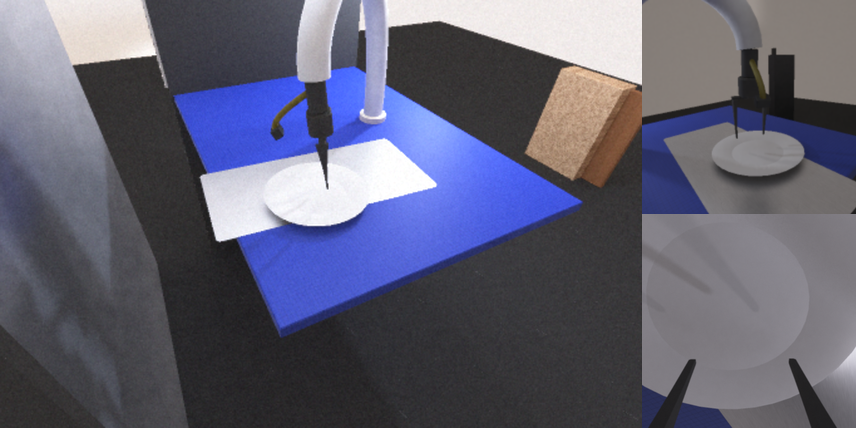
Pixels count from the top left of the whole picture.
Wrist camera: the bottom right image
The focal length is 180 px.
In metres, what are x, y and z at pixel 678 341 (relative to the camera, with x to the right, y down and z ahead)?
(-0.074, 0.021, 0.189)

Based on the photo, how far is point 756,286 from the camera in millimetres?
162

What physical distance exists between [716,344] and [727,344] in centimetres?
1.2

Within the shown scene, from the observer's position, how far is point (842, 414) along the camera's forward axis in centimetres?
27.0

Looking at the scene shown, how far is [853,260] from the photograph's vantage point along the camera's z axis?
0.476 ft

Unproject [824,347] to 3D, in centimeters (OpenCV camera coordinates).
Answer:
(7.8, 2.7, 19.0)

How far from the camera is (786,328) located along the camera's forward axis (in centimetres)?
18.6

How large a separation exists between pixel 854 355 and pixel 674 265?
0.212 metres

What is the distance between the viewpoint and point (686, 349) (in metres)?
0.195

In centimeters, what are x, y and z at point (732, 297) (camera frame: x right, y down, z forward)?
(-1.5, -2.1, 16.7)

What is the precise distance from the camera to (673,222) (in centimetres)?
13.2

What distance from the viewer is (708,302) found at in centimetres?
16.8

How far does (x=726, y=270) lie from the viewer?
0.154m

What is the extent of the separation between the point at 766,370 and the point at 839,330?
8.9cm

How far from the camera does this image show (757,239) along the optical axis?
143mm
